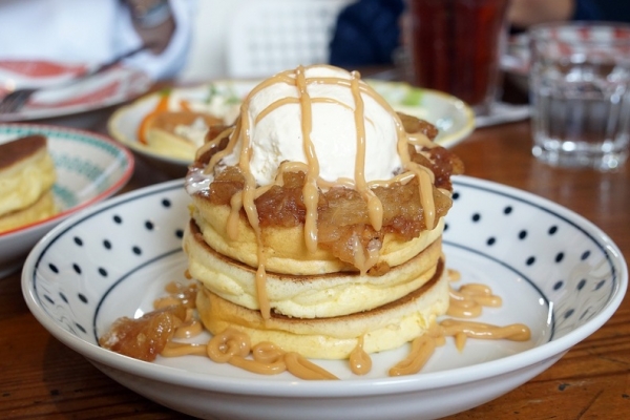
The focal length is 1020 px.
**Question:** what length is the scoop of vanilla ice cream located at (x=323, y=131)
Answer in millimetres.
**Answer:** 57 millimetres

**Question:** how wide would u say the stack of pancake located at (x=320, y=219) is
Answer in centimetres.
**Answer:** 10.8 centimetres

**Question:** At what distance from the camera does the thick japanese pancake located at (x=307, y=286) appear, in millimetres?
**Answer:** 369 millimetres

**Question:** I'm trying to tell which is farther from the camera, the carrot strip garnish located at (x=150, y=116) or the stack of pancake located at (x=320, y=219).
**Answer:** the carrot strip garnish

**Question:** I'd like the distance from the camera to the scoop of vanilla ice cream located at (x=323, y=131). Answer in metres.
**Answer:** 0.372 metres

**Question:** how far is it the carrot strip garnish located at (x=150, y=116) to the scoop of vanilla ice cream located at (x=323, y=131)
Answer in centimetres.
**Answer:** 31.9 centimetres

